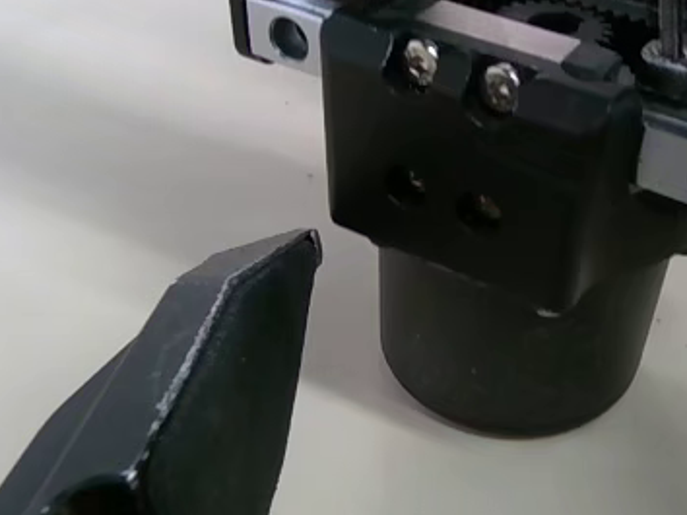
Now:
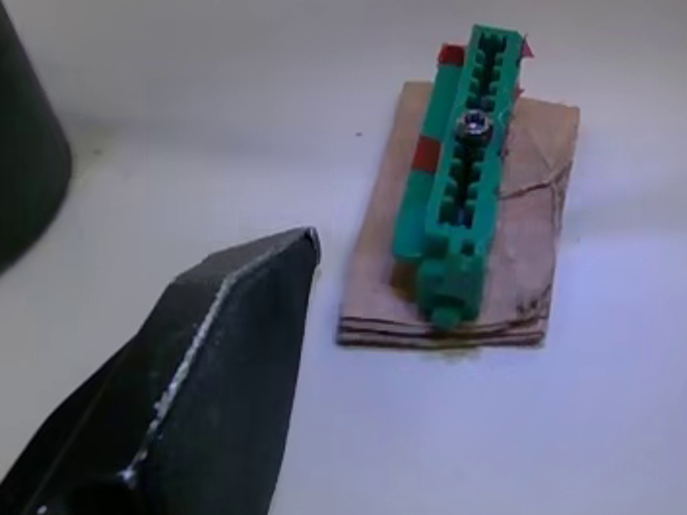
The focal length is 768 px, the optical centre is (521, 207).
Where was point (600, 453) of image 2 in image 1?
out of view
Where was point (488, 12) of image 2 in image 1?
out of view
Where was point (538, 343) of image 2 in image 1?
out of view
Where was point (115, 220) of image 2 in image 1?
[685, 385]
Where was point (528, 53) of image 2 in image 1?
out of view
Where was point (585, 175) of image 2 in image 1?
out of view
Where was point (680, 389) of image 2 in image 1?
out of view
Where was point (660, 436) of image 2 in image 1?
out of view
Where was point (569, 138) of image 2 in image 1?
out of view
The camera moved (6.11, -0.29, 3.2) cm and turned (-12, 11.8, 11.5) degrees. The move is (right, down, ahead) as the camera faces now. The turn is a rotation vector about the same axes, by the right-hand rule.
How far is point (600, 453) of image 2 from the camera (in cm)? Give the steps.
Same point in image 1: out of view, so can't triangulate
Depth by eye ≈ 9.1 cm
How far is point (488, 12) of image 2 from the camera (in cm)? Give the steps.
Same point in image 1: out of view, so can't triangulate
Depth by eye ≈ 14.8 cm
